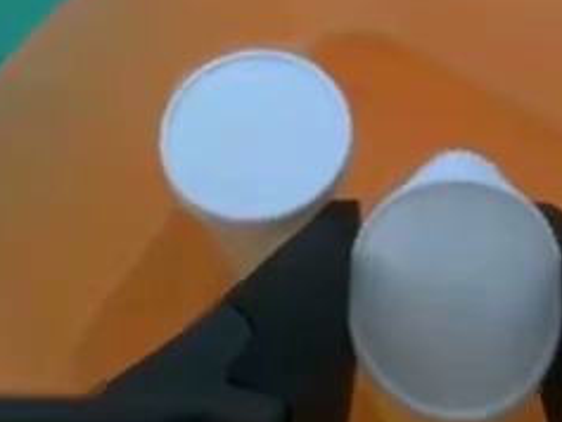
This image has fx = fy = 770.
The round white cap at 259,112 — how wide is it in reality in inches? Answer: 1.0
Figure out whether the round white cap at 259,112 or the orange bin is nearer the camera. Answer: round white cap
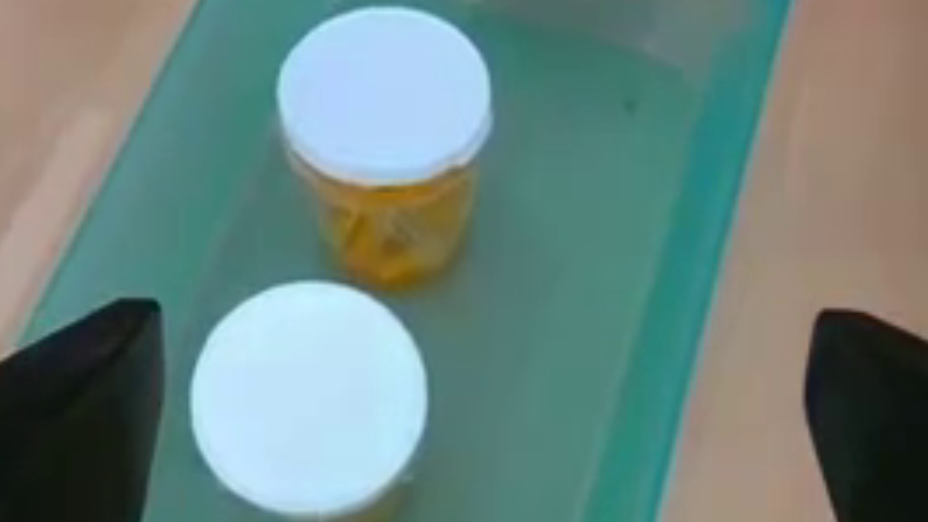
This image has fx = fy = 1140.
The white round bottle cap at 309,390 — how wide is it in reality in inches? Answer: 1.8
